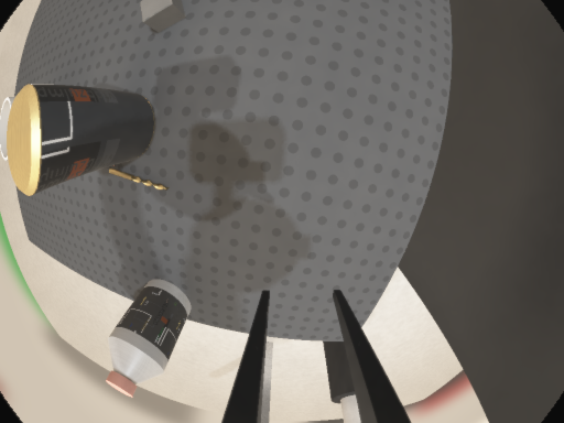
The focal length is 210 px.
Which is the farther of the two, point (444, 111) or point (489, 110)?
point (489, 110)

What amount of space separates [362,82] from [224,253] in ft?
0.672

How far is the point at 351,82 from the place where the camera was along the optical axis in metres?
0.142

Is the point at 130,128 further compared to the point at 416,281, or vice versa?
the point at 416,281

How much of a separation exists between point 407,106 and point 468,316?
0.366 m

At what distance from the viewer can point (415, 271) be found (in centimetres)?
42.2

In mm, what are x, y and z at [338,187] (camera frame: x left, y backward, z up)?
(-49, -175, 21)

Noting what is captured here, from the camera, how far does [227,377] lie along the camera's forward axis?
5.505 feet

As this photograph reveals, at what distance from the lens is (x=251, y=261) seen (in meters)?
0.203

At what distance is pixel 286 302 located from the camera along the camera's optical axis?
0.224 meters

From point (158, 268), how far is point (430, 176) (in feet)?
1.034

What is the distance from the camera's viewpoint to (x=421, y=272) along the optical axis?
40.1 cm

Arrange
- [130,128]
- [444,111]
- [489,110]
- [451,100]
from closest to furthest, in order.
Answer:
[130,128] < [444,111] < [489,110] < [451,100]

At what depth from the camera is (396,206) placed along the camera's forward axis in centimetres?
18.0

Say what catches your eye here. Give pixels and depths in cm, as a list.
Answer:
- bottle [147,335]: 14.6 cm
- can [80,137]: 7.4 cm
- cube [163,14]: 9.8 cm

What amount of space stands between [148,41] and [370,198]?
0.869 feet

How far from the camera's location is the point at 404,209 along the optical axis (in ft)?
0.594

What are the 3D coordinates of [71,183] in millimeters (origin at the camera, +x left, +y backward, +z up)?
(281, -173, 37)
